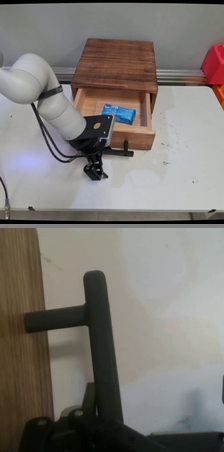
**How far does the camera sit from point <160, 293> in metres?**
0.252 meters

**how far point <131, 402> from point <160, 293>
Give it in metres.**
0.099 meters

**Depth reading at point <222, 337> in metres?**
0.243 meters

**What's the distance from my viewpoint to point <131, 402> in metres?**
0.237 meters

